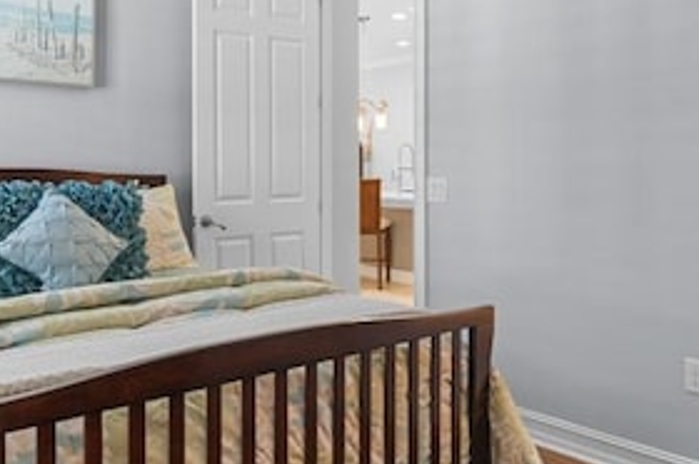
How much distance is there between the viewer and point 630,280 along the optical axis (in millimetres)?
2868

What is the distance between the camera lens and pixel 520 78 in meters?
3.16

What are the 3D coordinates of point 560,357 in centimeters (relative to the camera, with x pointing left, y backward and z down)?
(-88, -315, 51)

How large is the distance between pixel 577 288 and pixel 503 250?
39 centimetres

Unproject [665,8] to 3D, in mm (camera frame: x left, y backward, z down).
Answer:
(-1166, -2665, -829)

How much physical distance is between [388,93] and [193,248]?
5750 millimetres

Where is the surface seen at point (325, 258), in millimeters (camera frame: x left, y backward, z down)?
(134, -4258, 136)

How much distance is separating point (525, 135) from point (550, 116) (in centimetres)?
15

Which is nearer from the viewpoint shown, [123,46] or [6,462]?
[6,462]

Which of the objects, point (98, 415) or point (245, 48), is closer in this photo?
point (98, 415)

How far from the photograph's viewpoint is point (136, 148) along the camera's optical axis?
3.63 m

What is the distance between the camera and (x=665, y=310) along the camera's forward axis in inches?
109

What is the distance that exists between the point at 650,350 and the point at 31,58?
2841mm

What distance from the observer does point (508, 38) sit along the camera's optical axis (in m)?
3.18

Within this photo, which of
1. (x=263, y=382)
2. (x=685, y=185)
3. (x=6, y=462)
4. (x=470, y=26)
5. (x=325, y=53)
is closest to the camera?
(x=6, y=462)

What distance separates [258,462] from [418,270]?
2083 mm

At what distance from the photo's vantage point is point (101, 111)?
11.5 ft

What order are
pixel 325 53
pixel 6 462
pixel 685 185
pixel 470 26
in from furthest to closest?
pixel 325 53
pixel 470 26
pixel 685 185
pixel 6 462

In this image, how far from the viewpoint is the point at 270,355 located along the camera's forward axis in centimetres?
160

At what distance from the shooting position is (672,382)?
2779mm

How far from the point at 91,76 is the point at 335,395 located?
2318mm

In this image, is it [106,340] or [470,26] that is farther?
[470,26]

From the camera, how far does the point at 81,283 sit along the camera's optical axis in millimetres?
2554
